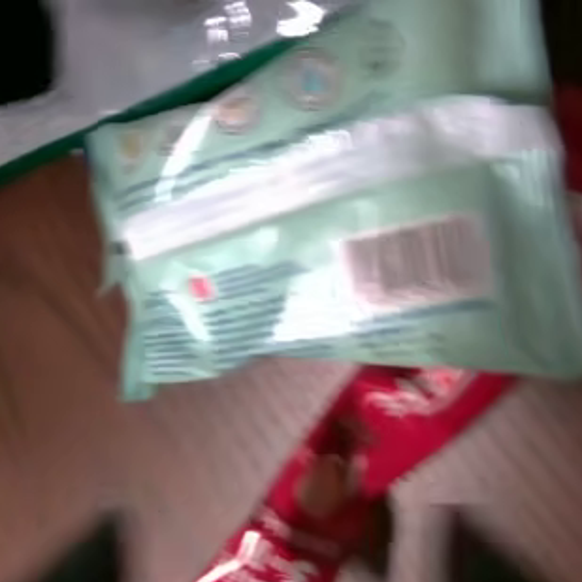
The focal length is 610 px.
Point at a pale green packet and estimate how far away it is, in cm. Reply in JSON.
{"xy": [336, 206], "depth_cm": 12.5}
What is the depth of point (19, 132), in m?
0.209
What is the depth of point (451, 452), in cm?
15.0
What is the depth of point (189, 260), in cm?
15.3
